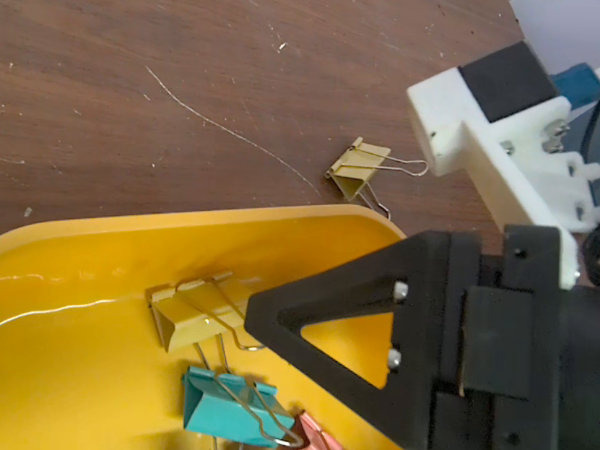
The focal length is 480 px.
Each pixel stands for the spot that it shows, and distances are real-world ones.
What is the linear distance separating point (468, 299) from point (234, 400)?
0.126 metres

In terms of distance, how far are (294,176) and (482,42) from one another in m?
0.389

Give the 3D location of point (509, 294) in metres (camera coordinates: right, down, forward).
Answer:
(0.055, 0.017, 0.152)

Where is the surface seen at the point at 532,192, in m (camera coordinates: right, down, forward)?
(0.076, -0.011, 0.187)

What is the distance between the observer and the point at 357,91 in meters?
0.424

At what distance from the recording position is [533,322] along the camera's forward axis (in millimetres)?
149

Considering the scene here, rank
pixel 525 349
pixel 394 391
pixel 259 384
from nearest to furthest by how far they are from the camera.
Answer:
pixel 525 349 → pixel 394 391 → pixel 259 384

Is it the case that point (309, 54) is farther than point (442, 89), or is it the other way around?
point (309, 54)

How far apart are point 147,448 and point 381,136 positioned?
297 millimetres

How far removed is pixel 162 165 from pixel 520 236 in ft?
0.611

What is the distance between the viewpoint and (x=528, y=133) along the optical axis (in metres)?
0.198

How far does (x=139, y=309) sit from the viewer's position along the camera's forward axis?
23.4 centimetres

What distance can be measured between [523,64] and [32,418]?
9.26 inches

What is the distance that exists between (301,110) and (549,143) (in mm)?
194

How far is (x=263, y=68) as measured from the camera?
35.7 cm

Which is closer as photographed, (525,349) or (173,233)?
(525,349)

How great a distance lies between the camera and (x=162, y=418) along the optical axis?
8.90 inches

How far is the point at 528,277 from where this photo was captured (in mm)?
153

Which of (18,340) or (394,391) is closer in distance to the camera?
(394,391)

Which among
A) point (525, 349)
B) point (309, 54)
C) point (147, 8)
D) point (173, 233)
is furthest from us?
point (309, 54)

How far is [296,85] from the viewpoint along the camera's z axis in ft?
1.233

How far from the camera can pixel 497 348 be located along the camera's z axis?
14.9 centimetres

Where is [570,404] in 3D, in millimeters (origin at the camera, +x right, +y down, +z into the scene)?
(73, 46, 162)
